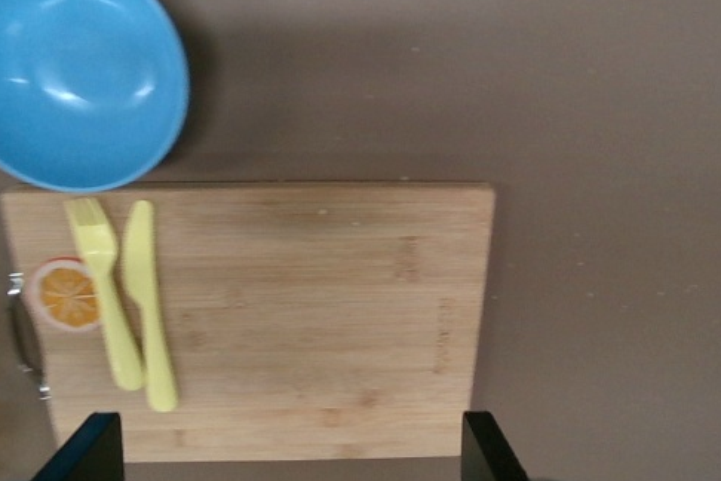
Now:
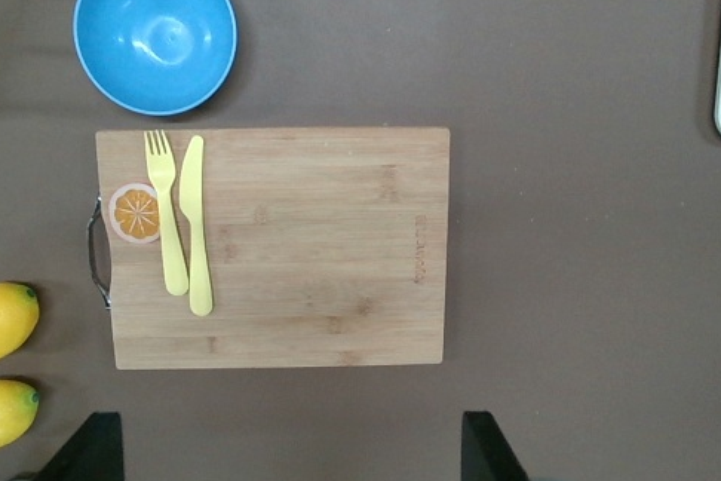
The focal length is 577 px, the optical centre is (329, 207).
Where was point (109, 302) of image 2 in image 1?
[44, 392]
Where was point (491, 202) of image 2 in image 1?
[540, 275]
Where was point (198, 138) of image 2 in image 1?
[144, 204]
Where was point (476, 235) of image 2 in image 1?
[517, 313]
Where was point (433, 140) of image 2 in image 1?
[471, 206]
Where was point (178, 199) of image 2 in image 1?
[123, 279]
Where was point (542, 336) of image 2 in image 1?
[585, 421]
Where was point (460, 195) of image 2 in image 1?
[500, 266]
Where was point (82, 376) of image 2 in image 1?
[24, 463]
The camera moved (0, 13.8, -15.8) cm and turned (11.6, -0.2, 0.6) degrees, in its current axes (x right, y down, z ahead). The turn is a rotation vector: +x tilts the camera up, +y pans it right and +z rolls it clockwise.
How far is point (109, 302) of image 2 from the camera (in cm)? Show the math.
Match in image 1: (44, 392)
Lens distortion: small
With the camera's turn undone = (44, 392) rotated by (-11.6, 0.2, -0.6) degrees = (23, 535)
Parallax in y = 535 - 302 = 233 px
Pixels from centre = 535 - 207 = 328 px
Depth = (focal length * move down - pixels from centre * move ahead) / parallax = (577 * 13.8 - 328 * (-15.8)) / 233 = (7962.6 - (-5182.4)) / 233 = 13145 / 233 = 56.4 cm
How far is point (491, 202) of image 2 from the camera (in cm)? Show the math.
Match in image 1: (540, 275)
Lens distortion: small
With the camera's turn undone = (540, 275) rotated by (-11.6, 0.2, -0.6) degrees = (553, 396)
Parallax in y = 396 - 202 = 194 px
Pixels from centre = 396 - 207 = 189 px
Depth = (focal length * move down - pixels from centre * move ahead) / parallax = (577 * 13.8 - 189 * (-15.8)) / 194 = (7962.6 - (-2986.2)) / 194 = 10948.8 / 194 = 56.4 cm
